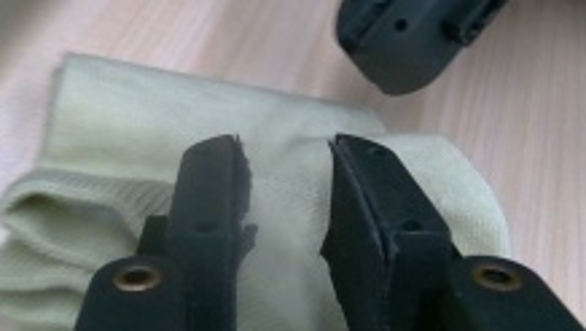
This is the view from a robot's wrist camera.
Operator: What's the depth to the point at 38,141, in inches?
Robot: 5.1 in.
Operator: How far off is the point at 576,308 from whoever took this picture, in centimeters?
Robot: 17.0 cm.
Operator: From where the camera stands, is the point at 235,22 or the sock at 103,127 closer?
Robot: The sock at 103,127.
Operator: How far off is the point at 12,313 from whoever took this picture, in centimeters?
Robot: 9.4 cm.
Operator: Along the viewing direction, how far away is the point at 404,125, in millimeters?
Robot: 177 mm.
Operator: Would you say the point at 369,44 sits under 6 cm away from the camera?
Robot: No.
